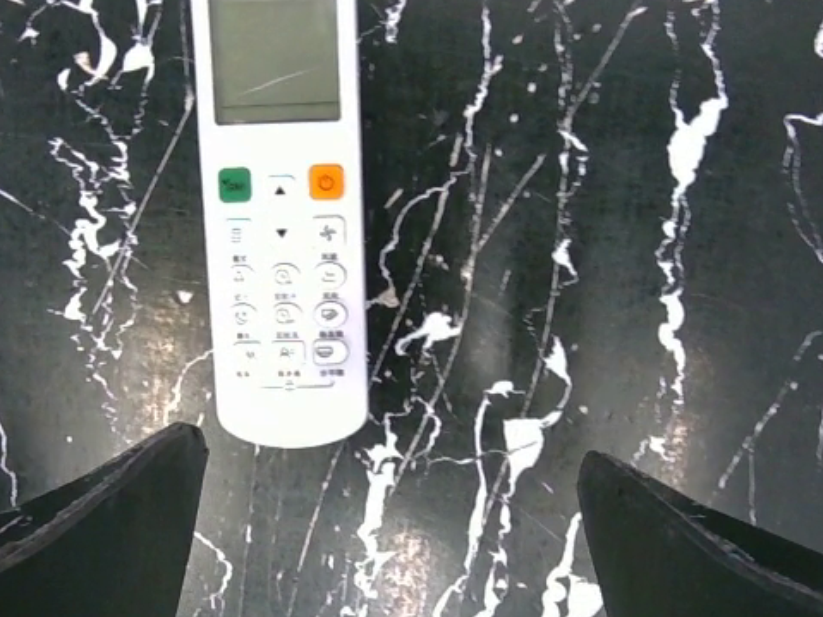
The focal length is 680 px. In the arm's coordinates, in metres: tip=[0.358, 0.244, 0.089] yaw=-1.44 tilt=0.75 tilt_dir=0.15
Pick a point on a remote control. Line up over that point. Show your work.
Remote control: pixel (275, 28)
Where the gripper would land: (396, 417)
Error right in the picture ≈ -0.031 m
Error up in the picture ≈ 0.114 m
Picture right, in the arm's axes = (cos(yaw), sin(yaw)) = (cos(-1.44), sin(-1.44)) = (0.130, -0.991)
Picture up, in the arm's axes = (-sin(yaw), cos(yaw)) = (0.991, 0.130)
Move = error right × picture right + error up × picture up = -0.031 × (0.130, -0.991) + 0.114 × (0.991, 0.130) = (0.109, 0.046) m
New position = tip + move = (0.358, 0.244) + (0.109, 0.046) = (0.467, 0.290) m
Distance to move = √(0.109² + 0.046²) = 0.118 m
Lined up already (within 0.02 m)? 0.118 ≥ 0.02, so no
